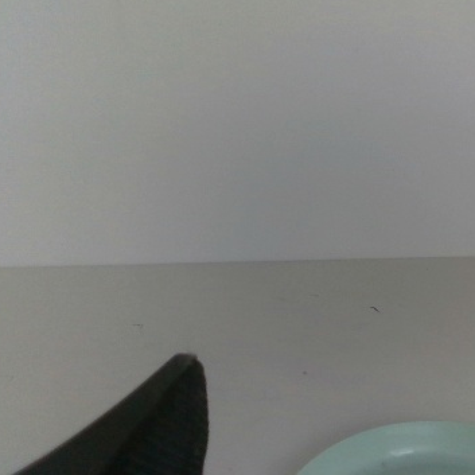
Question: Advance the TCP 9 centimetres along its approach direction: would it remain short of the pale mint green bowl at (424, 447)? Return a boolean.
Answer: True

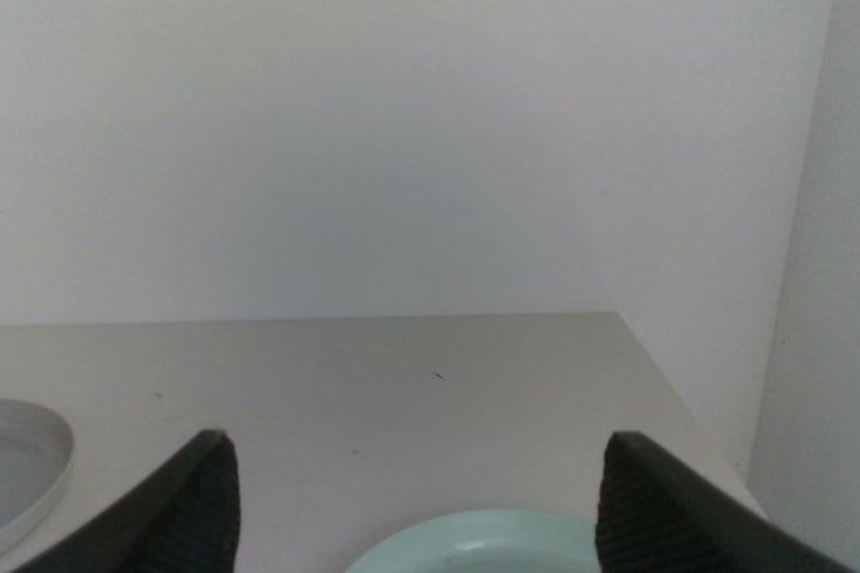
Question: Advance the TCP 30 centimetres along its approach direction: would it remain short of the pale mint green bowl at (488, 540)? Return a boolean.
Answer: False

